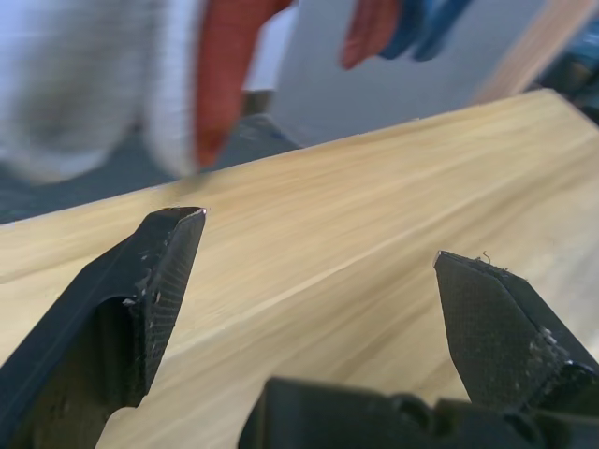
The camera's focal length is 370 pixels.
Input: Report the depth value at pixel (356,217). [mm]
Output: 272 mm
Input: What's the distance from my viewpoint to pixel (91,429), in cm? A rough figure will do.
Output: 6 cm
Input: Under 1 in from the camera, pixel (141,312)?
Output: no
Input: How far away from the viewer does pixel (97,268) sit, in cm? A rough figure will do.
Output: 7 cm
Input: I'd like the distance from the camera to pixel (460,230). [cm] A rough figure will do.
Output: 28 cm
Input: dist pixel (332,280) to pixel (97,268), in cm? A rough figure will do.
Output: 18 cm
